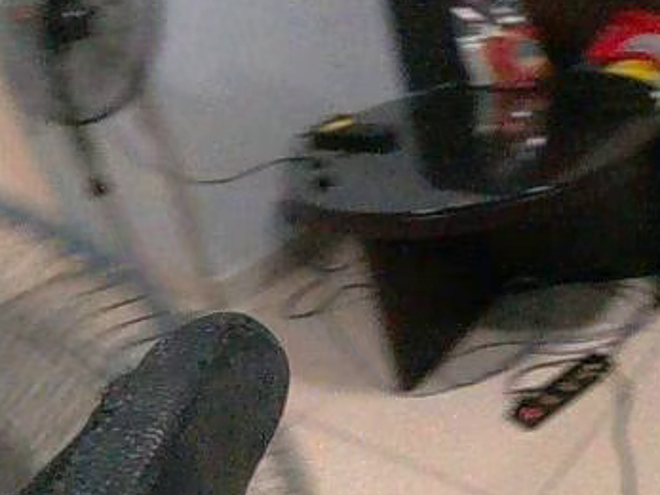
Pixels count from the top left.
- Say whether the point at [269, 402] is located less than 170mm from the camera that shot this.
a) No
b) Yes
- b
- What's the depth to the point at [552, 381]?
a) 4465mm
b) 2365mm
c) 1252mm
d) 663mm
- c
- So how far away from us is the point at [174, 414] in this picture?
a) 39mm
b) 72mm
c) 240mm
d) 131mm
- b
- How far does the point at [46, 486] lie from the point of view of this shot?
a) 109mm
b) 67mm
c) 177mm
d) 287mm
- b
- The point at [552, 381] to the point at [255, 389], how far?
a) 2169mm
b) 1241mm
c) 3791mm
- b
